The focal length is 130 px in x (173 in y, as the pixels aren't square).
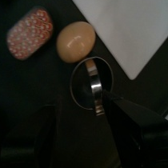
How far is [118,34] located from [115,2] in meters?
0.037

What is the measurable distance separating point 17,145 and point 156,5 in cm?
23.2

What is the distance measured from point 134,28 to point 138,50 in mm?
29

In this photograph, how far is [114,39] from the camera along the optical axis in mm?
203

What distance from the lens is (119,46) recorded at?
20.7 cm

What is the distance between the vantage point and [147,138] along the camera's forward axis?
0.073 m

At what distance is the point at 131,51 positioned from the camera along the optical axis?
0.693ft

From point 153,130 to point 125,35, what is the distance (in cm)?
15.4

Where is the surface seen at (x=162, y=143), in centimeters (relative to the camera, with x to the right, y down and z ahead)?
(4.5, 2.6, 7.4)

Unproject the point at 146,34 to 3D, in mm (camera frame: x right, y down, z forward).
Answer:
(103, -61, 207)

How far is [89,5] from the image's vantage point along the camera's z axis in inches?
7.38

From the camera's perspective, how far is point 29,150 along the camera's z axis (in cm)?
6.9

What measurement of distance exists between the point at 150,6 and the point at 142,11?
1.3 centimetres

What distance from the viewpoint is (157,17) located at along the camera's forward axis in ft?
0.664

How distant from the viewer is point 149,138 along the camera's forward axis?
73mm

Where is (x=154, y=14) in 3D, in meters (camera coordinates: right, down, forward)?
(0.112, -0.083, 0.201)

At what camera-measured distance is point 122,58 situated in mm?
212
